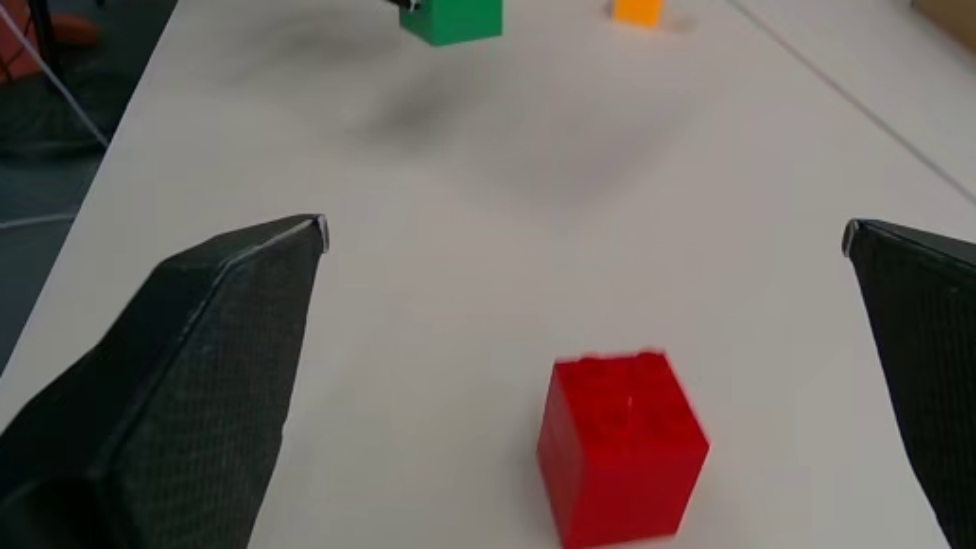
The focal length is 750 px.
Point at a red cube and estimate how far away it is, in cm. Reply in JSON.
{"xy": [623, 447], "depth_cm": 16.9}
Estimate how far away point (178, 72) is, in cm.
35.8
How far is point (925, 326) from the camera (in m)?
0.081
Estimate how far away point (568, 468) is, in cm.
17.8
